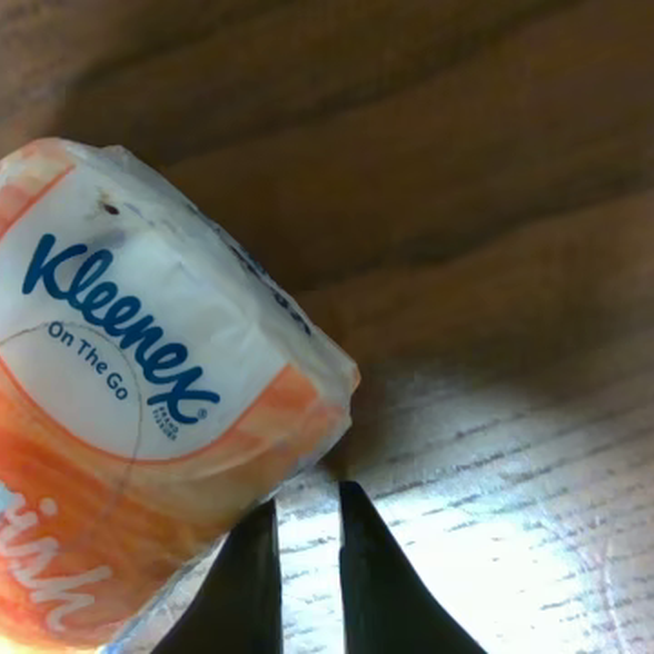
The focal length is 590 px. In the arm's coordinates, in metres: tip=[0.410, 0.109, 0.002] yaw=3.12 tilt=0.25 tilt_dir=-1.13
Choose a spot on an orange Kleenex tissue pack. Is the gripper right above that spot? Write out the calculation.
Orange Kleenex tissue pack: pixel (109, 387)
Spot straight below the gripper: (298, 508)
Offset right in the image ≈ -0.019 m
Offset up in the image ≈ 0.032 m
Image right, in the arm's axes = (cos(yaw), sin(yaw)) = (cos(3.12), sin(3.12)) = (-1.000, 0.022)
Image up, in the arm's axes = (-sin(yaw), cos(yaw)) = (-0.022, -1.000)
Move = offset right × image right + offset up × image up = -0.019 × (-1.000, 0.022) + 0.032 × (-0.022, -1.000) = (0.018, -0.032) m
Goal = tip + move = (0.410, 0.109) + (0.018, -0.032) = (0.428, 0.077) m
Distance to move = √(0.018² + (-0.032)²) = 0.037 m
Lined up (within 0.02 m)? 0.037 ≥ 0.02, so no
